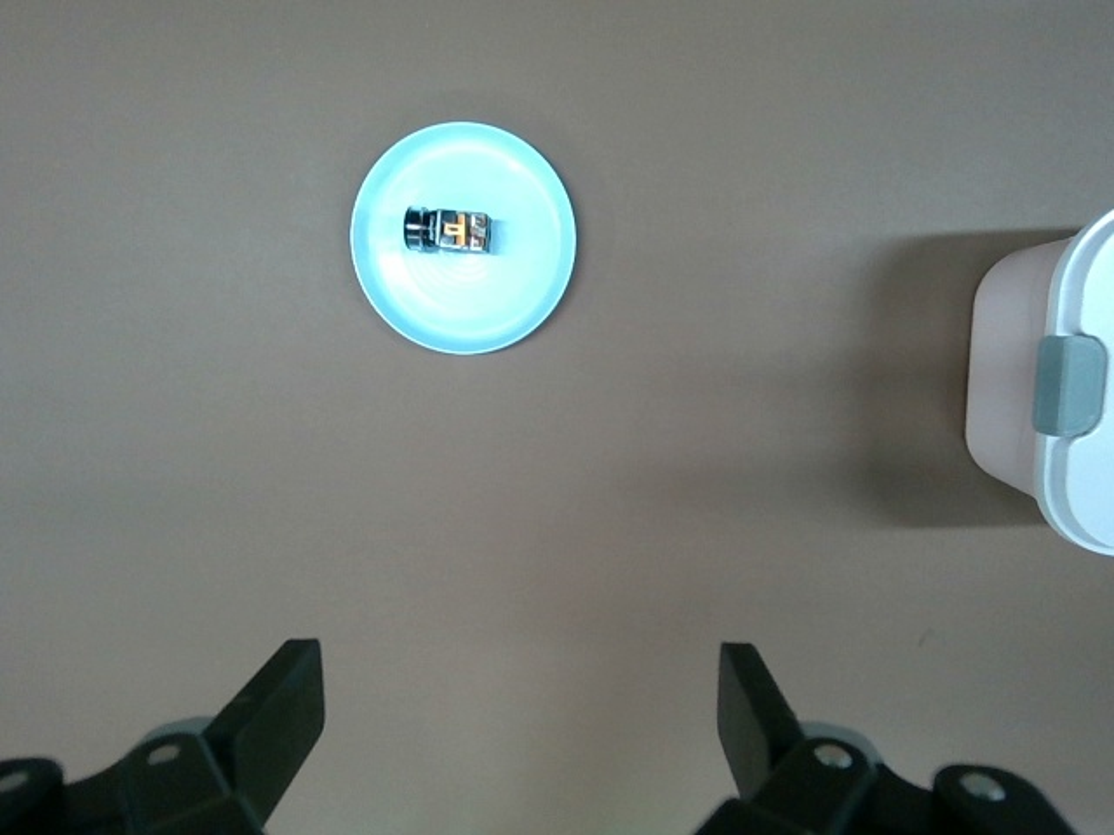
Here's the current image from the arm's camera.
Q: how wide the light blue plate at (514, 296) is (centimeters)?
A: 18.5 cm
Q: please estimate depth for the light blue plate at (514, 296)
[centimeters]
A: 57.2 cm
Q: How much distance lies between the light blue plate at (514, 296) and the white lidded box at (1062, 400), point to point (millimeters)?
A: 399 mm
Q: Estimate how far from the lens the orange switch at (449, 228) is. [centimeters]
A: 53.2 cm
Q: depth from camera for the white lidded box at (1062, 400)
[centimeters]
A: 42.8 cm
